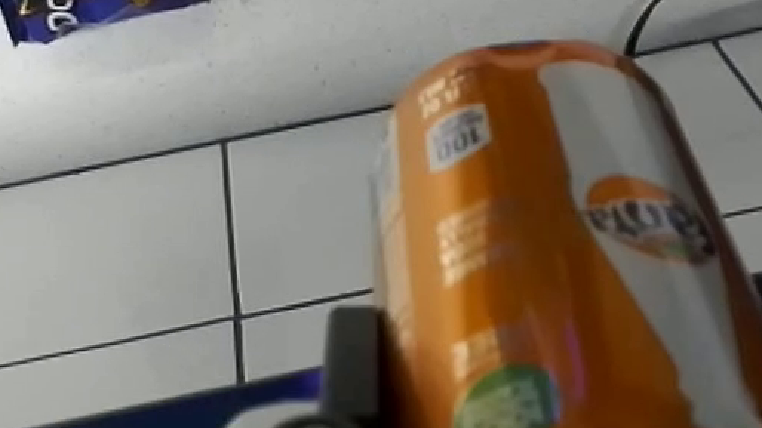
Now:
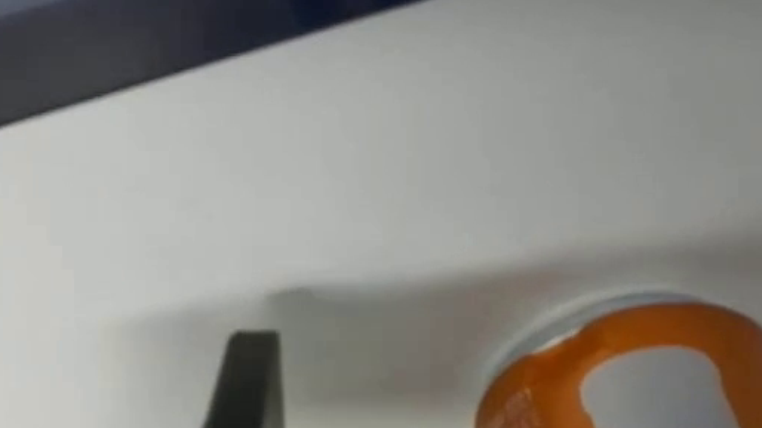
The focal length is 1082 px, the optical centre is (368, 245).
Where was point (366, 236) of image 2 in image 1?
out of view
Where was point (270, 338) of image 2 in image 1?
out of view
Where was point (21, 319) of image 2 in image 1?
out of view
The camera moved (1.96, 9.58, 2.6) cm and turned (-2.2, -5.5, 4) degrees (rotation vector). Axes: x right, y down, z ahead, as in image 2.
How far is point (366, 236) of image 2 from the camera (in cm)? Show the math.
Match in image 1: out of view, so can't triangulate
Depth by eye ≈ 16.4 cm
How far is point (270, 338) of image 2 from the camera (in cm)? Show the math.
Match in image 1: out of view, so can't triangulate
Depth by eye ≈ 15.6 cm
